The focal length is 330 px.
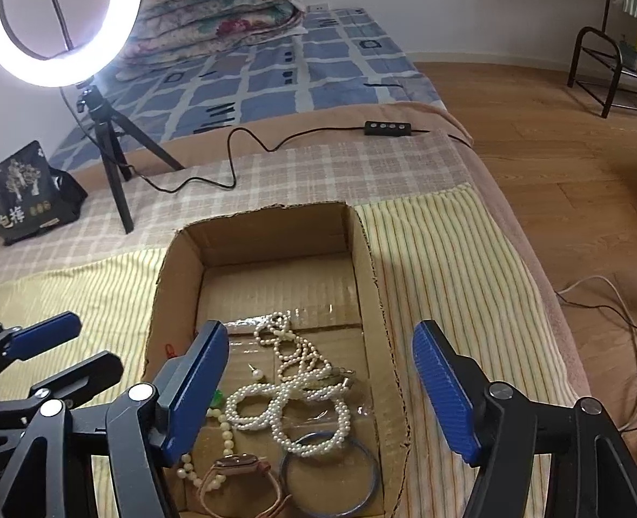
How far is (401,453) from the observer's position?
0.17 metres

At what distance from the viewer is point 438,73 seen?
129.7 cm

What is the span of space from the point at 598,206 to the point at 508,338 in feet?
2.80

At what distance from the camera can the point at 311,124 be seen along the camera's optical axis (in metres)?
0.50

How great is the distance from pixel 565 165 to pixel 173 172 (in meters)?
1.12

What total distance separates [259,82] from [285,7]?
0.40 m

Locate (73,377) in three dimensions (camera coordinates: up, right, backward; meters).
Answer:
(-0.059, -0.116, -0.120)

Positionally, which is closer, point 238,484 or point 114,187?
point 238,484

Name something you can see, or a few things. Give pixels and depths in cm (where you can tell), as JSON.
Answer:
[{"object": "ring-light tripod", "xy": [112, 160]}, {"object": "watch", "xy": [241, 490], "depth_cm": 20.3}, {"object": "blue bangle", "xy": [333, 477]}, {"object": "cardboard box", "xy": [365, 308]}]

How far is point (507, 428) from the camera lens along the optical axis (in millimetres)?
63

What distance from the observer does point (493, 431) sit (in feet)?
0.22

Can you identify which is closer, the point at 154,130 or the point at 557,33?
the point at 154,130

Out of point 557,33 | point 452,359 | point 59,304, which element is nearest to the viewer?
point 452,359

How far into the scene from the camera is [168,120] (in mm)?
627

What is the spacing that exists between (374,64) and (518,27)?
4.135 feet

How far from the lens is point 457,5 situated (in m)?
1.14

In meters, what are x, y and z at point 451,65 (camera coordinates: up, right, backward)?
(0.954, 0.665, -1.356)

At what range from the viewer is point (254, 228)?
30.2cm
